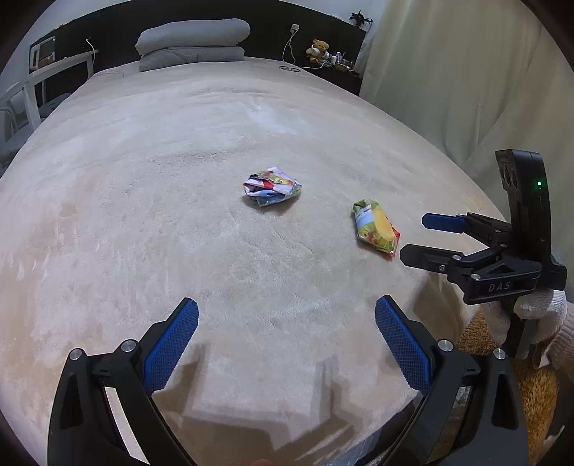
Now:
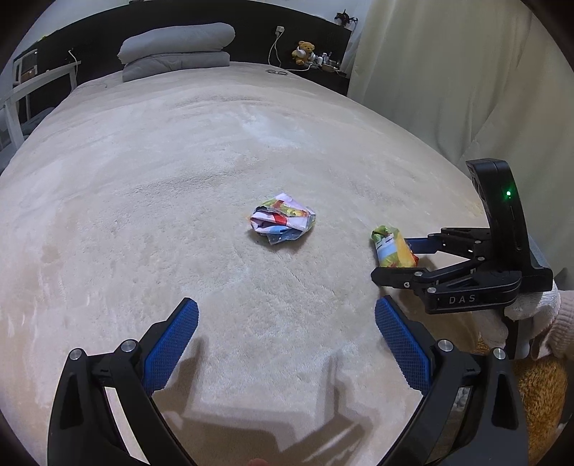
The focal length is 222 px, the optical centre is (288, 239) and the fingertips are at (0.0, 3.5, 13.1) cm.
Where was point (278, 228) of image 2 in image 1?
[266, 191]
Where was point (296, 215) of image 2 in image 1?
[283, 183]
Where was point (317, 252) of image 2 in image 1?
[300, 216]
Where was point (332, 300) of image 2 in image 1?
[309, 257]
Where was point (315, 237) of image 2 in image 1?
[299, 204]
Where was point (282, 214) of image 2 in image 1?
[270, 181]
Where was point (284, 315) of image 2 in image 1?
[264, 265]
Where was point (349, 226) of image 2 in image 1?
[333, 199]
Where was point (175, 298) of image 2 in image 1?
[173, 245]
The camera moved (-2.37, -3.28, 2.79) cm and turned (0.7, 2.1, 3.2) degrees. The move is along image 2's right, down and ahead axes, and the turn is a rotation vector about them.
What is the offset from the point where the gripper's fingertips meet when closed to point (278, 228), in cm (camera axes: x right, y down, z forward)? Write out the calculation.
Same point in image 1: (266, 191)
Lens distortion: small
With the camera's turn undone = (266, 191) rotated by (-0.7, -2.1, -3.2) degrees = (255, 195)
Parallax in y = 195 - 228 = -33 px
Pixels from centre = 195 - 239 = -44 px
Depth = (focal length * move down - pixels from centre * move ahead) / parallax = (222 * (-3.28) - (-44) * 2.79) / (-33) = (-728.16 - (-122.76)) / (-33) = -605.4 / (-33) = 18.3 cm
Right of the camera = (x - centre x) * depth / focal length = (278 - 288) * 18.3 / 222 = -0.8 cm
Down from the camera = (y - centre y) * depth / focal length = (228 - 239) * 18.3 / 222 = -0.9 cm
From the fingertips = (right, down, depth) - fingertips = (-0.8, -0.9, 18.3) - (0.0, 3.5, 13.1) = (-0.8, -4.4, 5.2) cm
Between the fingers? no
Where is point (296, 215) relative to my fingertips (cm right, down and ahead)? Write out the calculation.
Same point in image 1: (283, 183)
Lens distortion: small
With the camera's turn undone = (283, 183) rotated by (-0.7, -2.1, -3.2) degrees = (272, 186)
Parallax in y = 186 - 215 = -29 px
Pixels from centre = 186 - 239 = -53 px
Depth = (focal length * move down - pixels from centre * move ahead) / parallax = (222 * (-3.28) - (-53) * 2.79) / (-29) = (-728.16 - (-147.87)) / (-29) = -580.29 / (-29) = 20.0 cm
Right of the camera = (x - centre x) * depth / focal length = (296 - 288) * 20.0 / 222 = 0.7 cm
Down from the camera = (y - centre y) * depth / focal length = (215 - 239) * 20.0 / 222 = -2.2 cm
From the fingertips = (right, down, depth) - fingertips = (0.7, -2.2, 20.0) - (0.0, 3.5, 13.1) = (0.7, -5.7, 6.9) cm
Between the fingers? no
